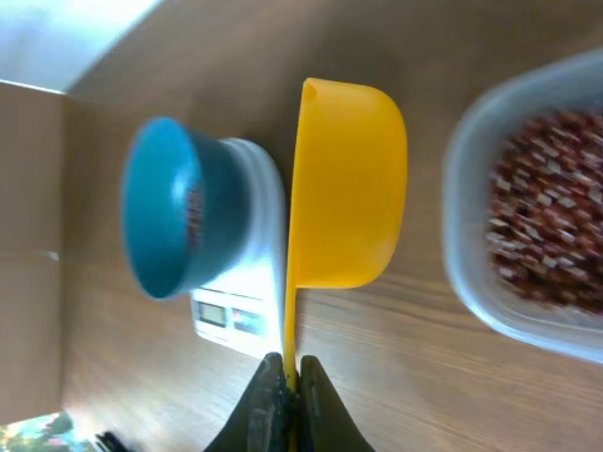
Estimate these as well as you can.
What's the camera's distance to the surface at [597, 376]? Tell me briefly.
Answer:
Depth: 216 mm.
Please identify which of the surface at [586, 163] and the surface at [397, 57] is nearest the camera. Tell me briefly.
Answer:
Going with the surface at [586, 163].
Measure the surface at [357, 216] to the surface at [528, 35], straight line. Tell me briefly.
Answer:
Close to 216 mm.
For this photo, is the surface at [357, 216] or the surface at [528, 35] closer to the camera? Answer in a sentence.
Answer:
The surface at [357, 216] is in front.
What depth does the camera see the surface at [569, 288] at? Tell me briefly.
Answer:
Looks like 186 mm.
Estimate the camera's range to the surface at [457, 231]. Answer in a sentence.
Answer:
The camera is 197 mm from the surface at [457, 231].
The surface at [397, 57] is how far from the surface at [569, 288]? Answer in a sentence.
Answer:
It's about 207 mm.
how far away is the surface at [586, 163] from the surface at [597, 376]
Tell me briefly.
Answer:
roughly 116 mm
